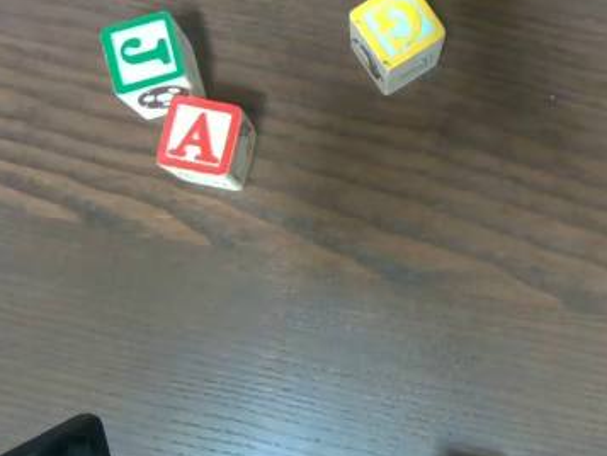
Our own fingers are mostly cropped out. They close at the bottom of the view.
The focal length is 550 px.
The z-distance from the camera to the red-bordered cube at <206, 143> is 22.2 cm.
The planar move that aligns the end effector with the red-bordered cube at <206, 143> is 6.6 cm left and 1.4 cm up.
